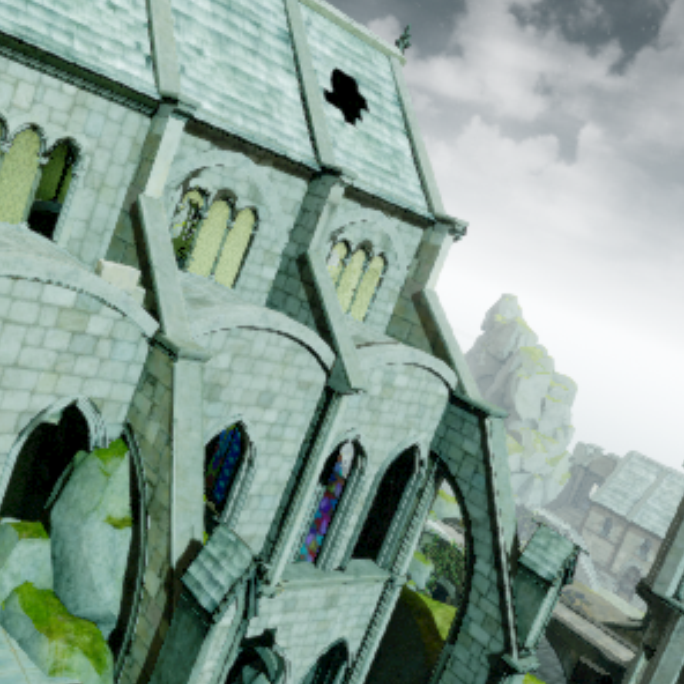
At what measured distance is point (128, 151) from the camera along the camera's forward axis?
17.4 metres

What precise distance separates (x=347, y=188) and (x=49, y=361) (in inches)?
471

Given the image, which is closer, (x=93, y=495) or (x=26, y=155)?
(x=93, y=495)

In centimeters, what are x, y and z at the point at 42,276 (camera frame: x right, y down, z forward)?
(-578, -128, 1344)

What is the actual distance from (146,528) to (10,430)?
3.40 metres

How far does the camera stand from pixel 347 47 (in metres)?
26.2

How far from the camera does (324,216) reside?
21.5m

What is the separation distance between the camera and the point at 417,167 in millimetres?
26890

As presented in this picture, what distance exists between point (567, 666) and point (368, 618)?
105 ft

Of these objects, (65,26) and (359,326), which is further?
(359,326)

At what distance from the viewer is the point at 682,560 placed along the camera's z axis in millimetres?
24921

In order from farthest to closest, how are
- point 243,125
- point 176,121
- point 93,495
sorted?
point 243,125 > point 176,121 > point 93,495

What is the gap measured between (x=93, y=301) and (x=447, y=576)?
4890 centimetres

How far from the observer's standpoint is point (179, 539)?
47.4ft

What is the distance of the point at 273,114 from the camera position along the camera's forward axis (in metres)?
21.2

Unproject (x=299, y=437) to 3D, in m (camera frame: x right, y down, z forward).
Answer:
(-1.29, 2.54, 20.49)

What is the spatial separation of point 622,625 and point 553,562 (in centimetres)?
4060

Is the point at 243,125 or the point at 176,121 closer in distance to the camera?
the point at 176,121

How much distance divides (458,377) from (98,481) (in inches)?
502

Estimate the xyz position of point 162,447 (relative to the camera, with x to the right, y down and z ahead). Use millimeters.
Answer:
(-3745, 2129, 15040)

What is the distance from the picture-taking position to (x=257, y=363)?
60.5ft

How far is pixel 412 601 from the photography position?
88.1 ft

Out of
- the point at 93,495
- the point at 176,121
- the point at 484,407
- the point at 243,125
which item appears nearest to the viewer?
the point at 93,495
